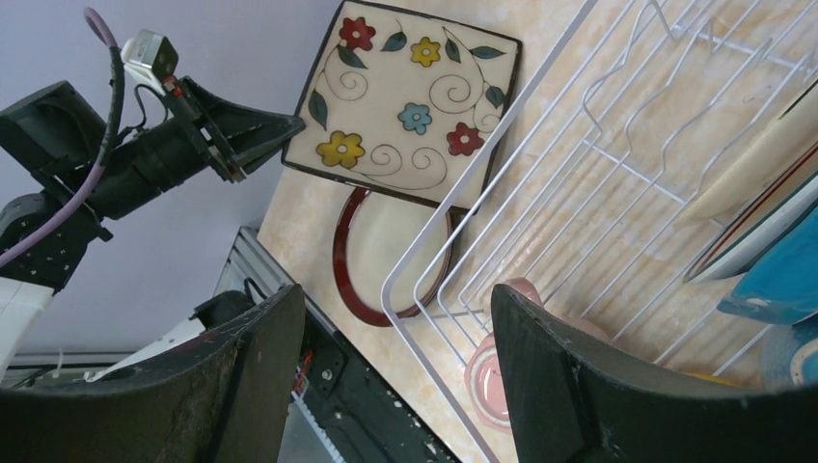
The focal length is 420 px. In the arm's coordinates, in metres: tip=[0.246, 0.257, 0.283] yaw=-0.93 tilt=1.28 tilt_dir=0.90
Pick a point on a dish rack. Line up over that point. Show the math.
Dish rack: at (691, 69)
Spot straight below the gripper: (613, 333)
Error right in the picture ≈ 0.093 m
Error up in the picture ≈ 0.207 m
Picture right, in the arm's axes = (cos(yaw), sin(yaw)) = (cos(-0.93), sin(-0.93)) = (0.598, -0.802)
Picture up, in the arm's axes = (-sin(yaw), cos(yaw)) = (0.802, 0.598)
Move = error right × picture right + error up × picture up = 0.093 × (0.598, -0.802) + 0.207 × (0.802, 0.598) = (0.222, 0.049) m
New position = tip + move = (0.246, 0.257) + (0.222, 0.049) = (0.468, 0.306) m
Distance to move = √(0.222² + 0.049²) = 0.227 m
Lined up before the move (within 0.02 m)? 0.227 ≥ 0.02, so no
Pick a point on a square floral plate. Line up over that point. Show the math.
Square floral plate: at (404, 103)
Spot straight below the gripper: (613, 333)
Error right in the picture ≈ -0.151 m
Error up in the picture ≈ 0.242 m
Picture right, in the arm's axes = (cos(yaw), sin(yaw)) = (cos(-0.93), sin(-0.93)) = (0.598, -0.802)
Picture up, in the arm's axes = (-sin(yaw), cos(yaw)) = (0.802, 0.598)
Move = error right × picture right + error up × picture up = -0.151 × (0.598, -0.802) + 0.242 × (0.802, 0.598) = (0.104, 0.266) m
New position = tip + move = (0.246, 0.257) + (0.104, 0.266) = (0.350, 0.523) m
Distance to move = √(0.104² + 0.266²) = 0.286 m
Lined up before the move (within 0.02 m)? 0.286 ≥ 0.02, so no
